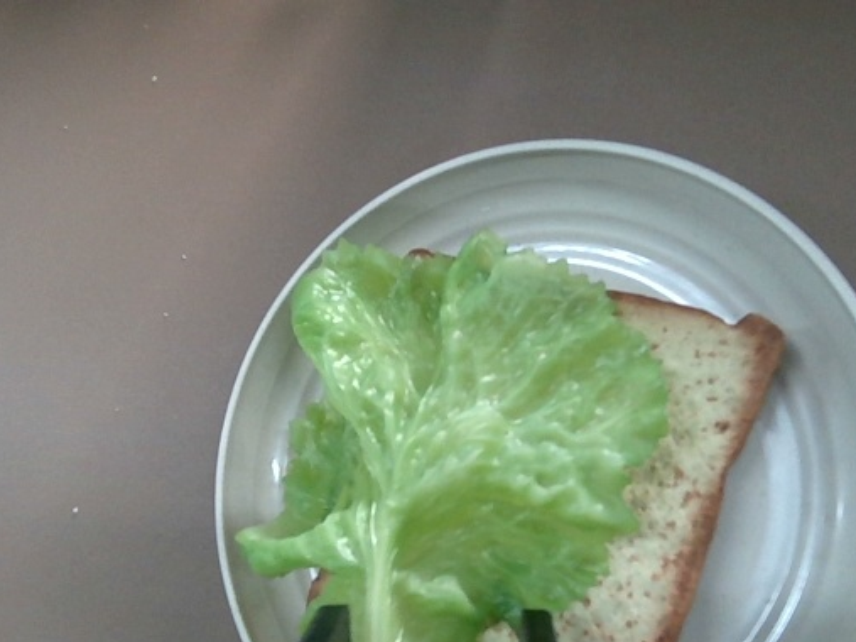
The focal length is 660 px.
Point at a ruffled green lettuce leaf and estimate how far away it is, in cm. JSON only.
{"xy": [458, 424], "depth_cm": 16.9}
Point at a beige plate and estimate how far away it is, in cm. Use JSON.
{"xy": [848, 505], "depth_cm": 16.5}
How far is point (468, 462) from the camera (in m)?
0.167
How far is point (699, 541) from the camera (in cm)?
17.1
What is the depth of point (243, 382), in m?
0.218
